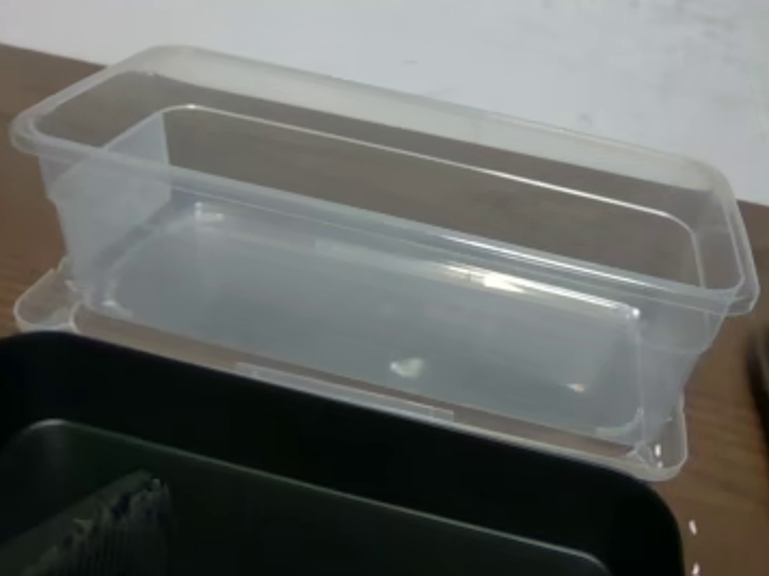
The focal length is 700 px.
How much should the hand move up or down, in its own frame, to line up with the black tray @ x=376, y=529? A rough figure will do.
down 14 centimeters
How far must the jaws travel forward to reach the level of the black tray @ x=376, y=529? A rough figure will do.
13 centimeters
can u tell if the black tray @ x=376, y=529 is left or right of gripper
left
